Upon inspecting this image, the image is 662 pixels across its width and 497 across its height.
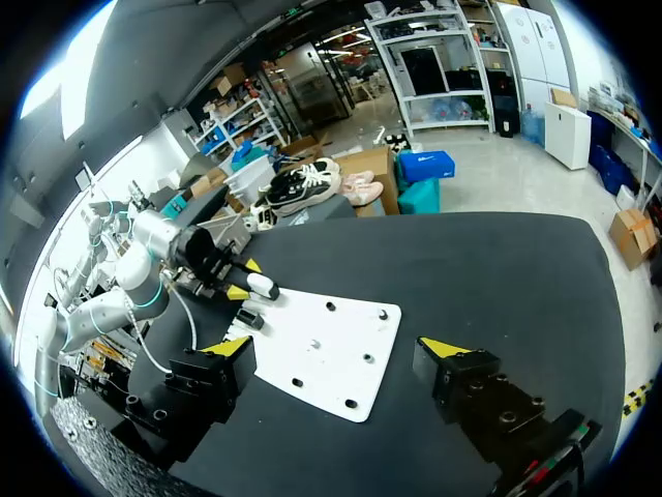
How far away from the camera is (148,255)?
1.103ft

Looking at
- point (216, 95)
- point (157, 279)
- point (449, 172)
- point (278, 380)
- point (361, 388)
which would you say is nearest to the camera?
point (361, 388)

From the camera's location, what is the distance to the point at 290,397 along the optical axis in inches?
9.97

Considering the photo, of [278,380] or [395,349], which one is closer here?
[395,349]

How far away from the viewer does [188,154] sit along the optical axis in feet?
12.137

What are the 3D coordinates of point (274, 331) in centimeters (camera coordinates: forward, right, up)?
(33.0, -9.9, -11.6)

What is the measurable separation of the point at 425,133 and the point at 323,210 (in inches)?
103.11

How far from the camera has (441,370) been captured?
2.78 inches

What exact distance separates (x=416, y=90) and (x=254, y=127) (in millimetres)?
2692

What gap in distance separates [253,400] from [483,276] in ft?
1.252

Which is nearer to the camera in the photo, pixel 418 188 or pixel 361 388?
pixel 361 388

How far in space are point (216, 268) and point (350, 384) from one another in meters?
0.314

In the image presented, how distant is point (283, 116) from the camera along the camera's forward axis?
9.072 ft

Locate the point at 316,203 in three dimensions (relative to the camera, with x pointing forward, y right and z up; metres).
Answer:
(0.808, -0.074, 0.215)

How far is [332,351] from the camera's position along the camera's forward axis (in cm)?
27.1

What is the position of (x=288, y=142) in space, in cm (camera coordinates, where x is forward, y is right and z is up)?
(325.0, -80.2, 198.8)

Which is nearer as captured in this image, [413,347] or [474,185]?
[413,347]

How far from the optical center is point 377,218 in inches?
16.83

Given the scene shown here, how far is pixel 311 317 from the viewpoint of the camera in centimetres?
32.2

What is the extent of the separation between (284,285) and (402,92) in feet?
9.977

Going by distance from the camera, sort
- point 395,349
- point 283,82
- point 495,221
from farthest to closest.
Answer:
point 283,82, point 495,221, point 395,349

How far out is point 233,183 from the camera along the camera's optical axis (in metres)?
1.640

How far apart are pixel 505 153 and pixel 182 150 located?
5603 millimetres
